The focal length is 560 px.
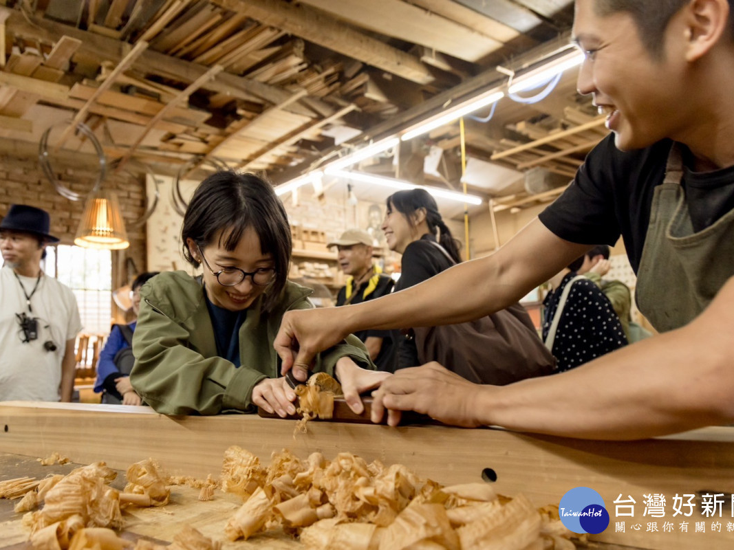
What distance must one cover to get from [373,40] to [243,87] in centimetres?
123

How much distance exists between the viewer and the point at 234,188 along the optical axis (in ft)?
5.51

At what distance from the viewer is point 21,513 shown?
100 cm

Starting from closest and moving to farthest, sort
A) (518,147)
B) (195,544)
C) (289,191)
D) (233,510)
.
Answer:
(195,544) → (233,510) → (518,147) → (289,191)

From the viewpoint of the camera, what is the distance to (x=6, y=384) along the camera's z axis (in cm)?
319

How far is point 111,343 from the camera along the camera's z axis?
3.83 meters

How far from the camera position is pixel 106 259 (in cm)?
692

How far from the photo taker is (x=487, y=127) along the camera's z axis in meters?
6.33

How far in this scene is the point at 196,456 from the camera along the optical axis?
49.8 inches

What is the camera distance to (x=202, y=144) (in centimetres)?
609

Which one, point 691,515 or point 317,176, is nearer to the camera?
point 691,515

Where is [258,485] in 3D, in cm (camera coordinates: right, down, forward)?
(-20, 39, 103)

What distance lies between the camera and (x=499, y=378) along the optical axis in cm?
206

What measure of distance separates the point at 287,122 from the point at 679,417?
17.6 ft

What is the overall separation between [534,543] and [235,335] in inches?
48.4

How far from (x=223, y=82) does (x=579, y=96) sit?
10.4 feet

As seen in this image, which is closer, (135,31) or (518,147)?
(135,31)

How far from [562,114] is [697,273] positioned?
4.78m

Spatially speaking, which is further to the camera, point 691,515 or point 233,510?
point 233,510

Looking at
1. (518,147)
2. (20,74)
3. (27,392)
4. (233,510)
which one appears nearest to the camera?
(233,510)

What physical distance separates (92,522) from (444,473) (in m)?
0.57

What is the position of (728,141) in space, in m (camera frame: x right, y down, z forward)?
(0.64, -0.24, 1.00)

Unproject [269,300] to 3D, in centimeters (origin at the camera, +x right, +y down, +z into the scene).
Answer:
(-29, 8, 168)
